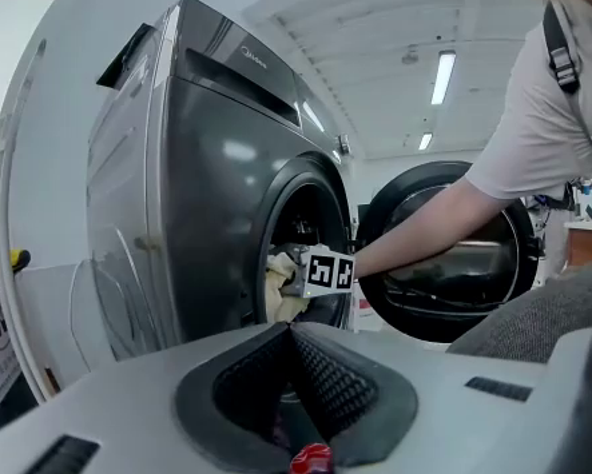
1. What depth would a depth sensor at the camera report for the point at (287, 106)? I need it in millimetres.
263mm
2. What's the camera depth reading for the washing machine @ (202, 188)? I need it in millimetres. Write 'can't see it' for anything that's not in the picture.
160mm
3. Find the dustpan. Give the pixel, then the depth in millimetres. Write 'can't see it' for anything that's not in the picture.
can't see it
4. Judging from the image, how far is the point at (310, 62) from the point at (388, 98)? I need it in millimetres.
1520mm
